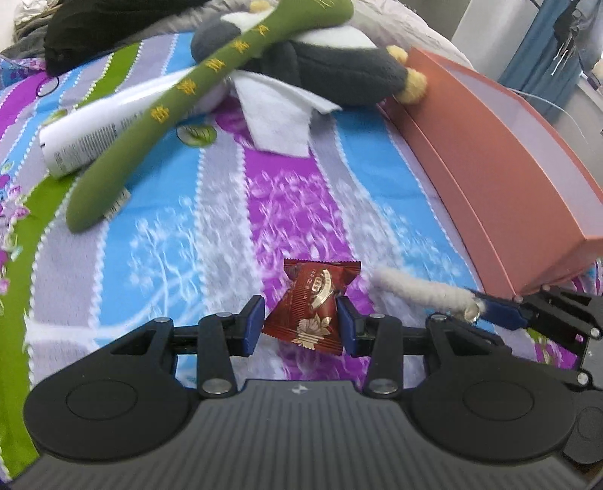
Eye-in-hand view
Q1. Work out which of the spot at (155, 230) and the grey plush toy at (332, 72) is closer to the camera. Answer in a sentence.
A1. When the spot at (155, 230) and the grey plush toy at (332, 72) are compared by distance to the camera, the closer is the spot at (155, 230).

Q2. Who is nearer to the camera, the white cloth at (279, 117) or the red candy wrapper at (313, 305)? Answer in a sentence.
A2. Comparing the white cloth at (279, 117) with the red candy wrapper at (313, 305), the nearer to the camera is the red candy wrapper.

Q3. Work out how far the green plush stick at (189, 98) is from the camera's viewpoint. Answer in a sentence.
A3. As far as I can tell, the green plush stick at (189, 98) is 21.6 centimeters from the camera.

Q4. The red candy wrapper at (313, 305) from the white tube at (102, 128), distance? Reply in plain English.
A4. Straight-line distance, the red candy wrapper at (313, 305) to the white tube at (102, 128): 24.6 centimeters.

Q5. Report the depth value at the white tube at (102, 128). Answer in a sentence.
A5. The distance between the lens and the white tube at (102, 128) is 20.4 centimeters.

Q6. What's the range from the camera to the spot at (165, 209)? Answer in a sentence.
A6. Along the camera's viewing axis, the spot at (165, 209) is 20.9 centimeters out.

